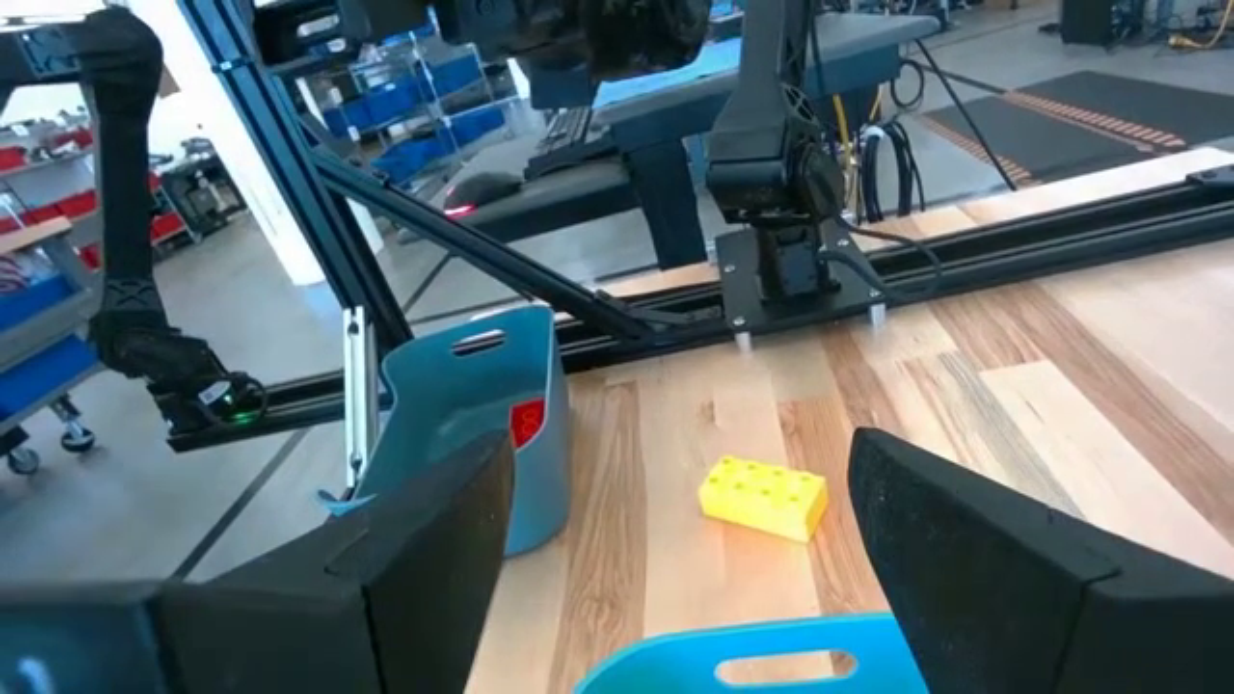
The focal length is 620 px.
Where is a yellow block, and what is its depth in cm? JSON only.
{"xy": [768, 498], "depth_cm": 33.6}
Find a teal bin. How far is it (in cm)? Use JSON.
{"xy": [469, 373], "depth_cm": 52.3}
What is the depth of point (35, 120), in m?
3.445
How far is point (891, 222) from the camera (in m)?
0.622
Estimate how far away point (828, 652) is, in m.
0.231
